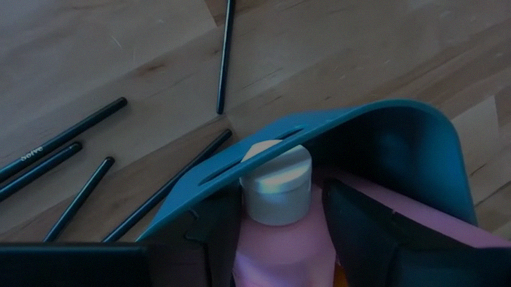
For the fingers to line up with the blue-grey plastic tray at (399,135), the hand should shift two inches right.
